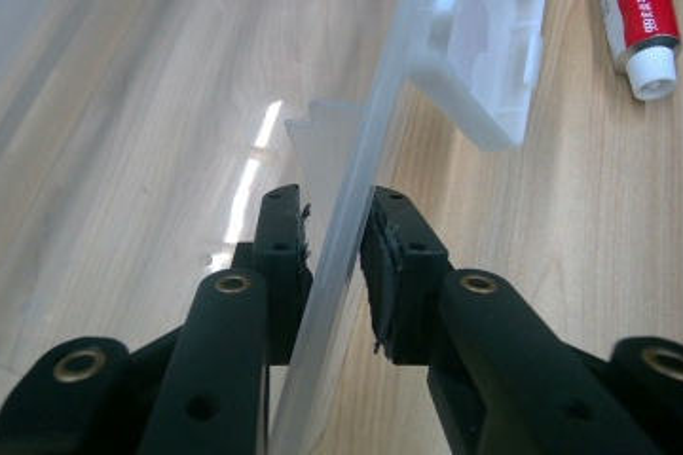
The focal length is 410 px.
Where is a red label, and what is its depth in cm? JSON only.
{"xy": [642, 23], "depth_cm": 17.2}
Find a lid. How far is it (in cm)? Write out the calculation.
Pixel: (651, 65)
Edges: (647, 48), (659, 98)
Size in the image = √((659 - 647)² + (98 - 48)²) = 51 px
Real size ≈ 2.1 cm
Depth = focal length × real size / size in the image = 410 × 2.1 / 51 = 16.9 cm
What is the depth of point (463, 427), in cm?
6.7
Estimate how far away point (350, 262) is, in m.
0.091
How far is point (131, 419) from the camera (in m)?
0.061
